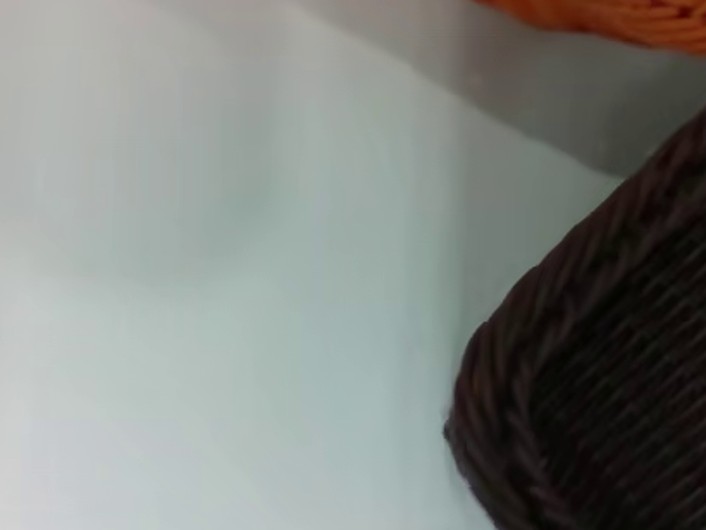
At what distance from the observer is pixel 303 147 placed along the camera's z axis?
1.078 feet

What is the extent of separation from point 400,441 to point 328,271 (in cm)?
5.8

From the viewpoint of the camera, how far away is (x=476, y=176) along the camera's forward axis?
1.120 ft

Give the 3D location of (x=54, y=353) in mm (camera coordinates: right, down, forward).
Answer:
(-84, 25, 304)

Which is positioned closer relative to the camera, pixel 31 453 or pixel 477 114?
pixel 31 453

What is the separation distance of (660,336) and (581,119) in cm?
7.9

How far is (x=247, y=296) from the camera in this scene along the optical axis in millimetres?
318

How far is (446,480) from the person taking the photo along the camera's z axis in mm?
326

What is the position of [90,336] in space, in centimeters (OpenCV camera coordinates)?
(-7.5, 2.1, 30.6)

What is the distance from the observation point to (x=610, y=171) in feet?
1.160

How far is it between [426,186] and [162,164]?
8.3cm

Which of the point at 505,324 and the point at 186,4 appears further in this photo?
the point at 186,4

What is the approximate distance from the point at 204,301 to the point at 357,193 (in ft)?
0.194

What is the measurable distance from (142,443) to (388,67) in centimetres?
14.0

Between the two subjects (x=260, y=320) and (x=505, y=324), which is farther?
(x=260, y=320)

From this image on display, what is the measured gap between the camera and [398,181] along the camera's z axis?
0.335m

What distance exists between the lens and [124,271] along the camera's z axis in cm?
31.1

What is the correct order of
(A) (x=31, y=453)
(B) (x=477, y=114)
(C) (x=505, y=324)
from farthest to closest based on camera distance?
(B) (x=477, y=114)
(A) (x=31, y=453)
(C) (x=505, y=324)

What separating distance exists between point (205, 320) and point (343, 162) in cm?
6.6

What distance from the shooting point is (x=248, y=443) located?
313mm

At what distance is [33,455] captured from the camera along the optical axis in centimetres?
29.9

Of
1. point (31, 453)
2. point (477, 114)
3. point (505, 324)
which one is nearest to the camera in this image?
point (505, 324)

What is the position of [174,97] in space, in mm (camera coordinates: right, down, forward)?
(-53, -50, 321)
